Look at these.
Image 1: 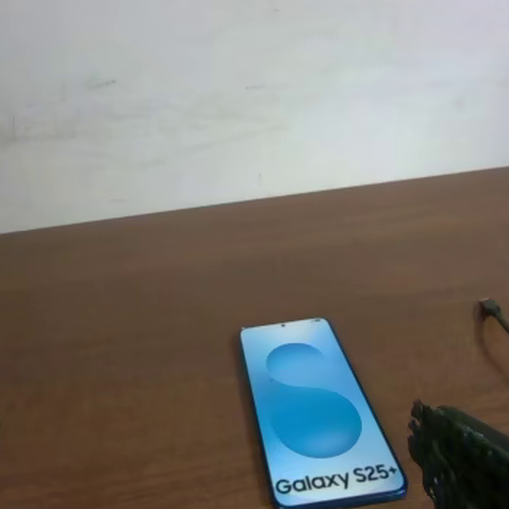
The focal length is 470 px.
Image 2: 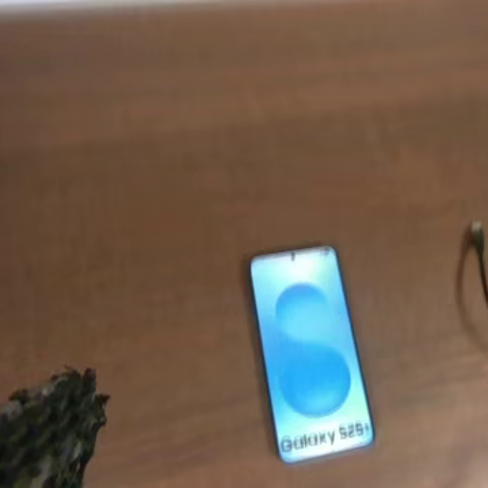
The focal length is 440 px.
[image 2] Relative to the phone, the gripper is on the left.
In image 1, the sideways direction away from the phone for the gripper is left.
